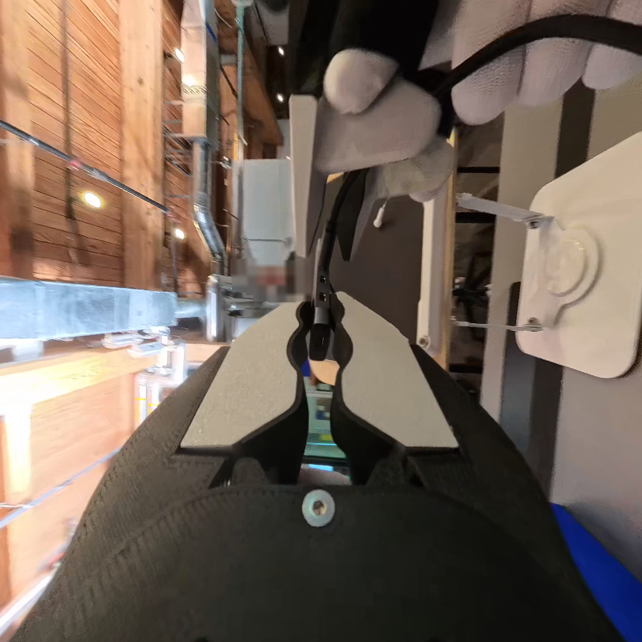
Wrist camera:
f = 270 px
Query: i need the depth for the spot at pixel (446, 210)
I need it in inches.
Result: 11.2 inches.
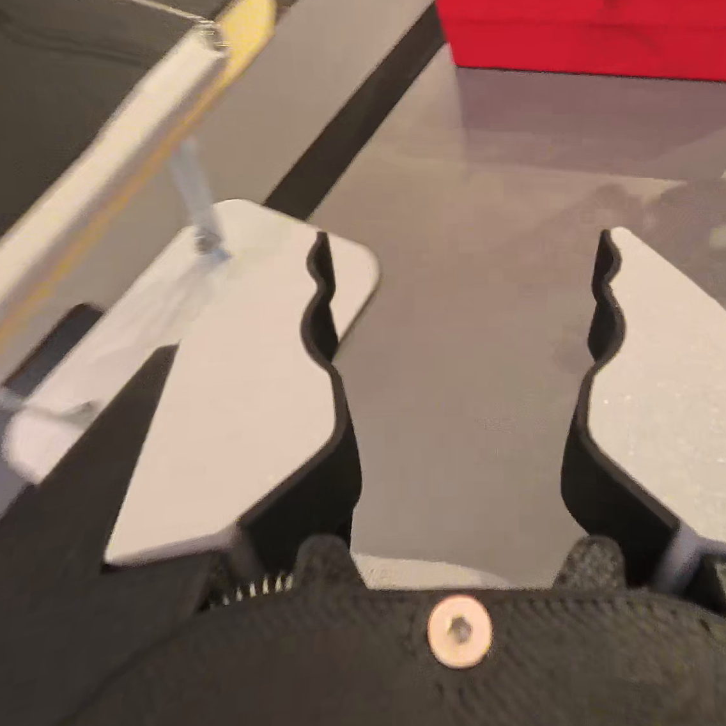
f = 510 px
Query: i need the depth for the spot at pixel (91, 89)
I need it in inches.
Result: 8.8 inches.
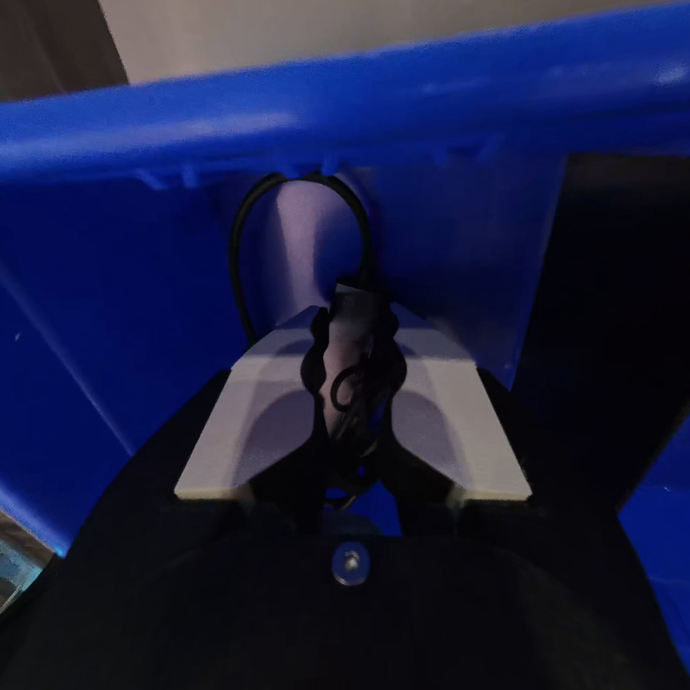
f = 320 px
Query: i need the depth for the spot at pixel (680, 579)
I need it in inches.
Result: 6.2 inches.
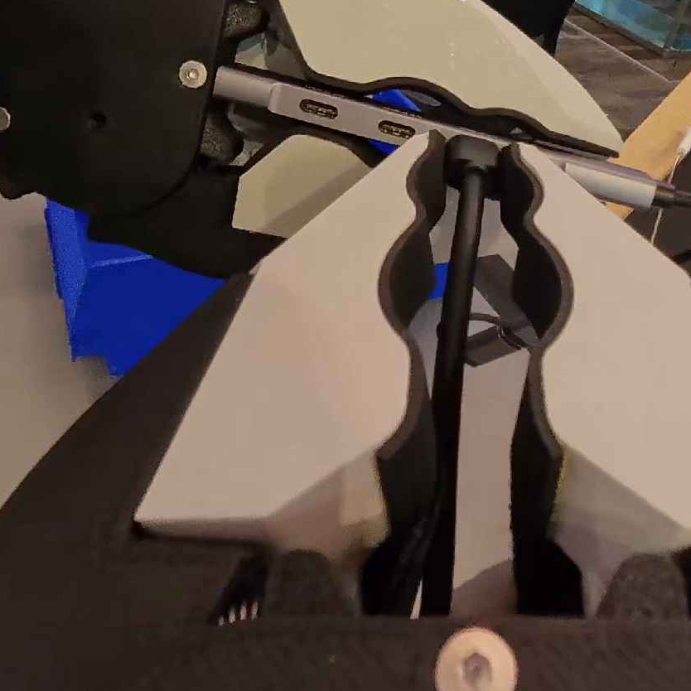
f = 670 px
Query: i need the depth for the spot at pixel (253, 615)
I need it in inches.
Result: 2.7 inches.
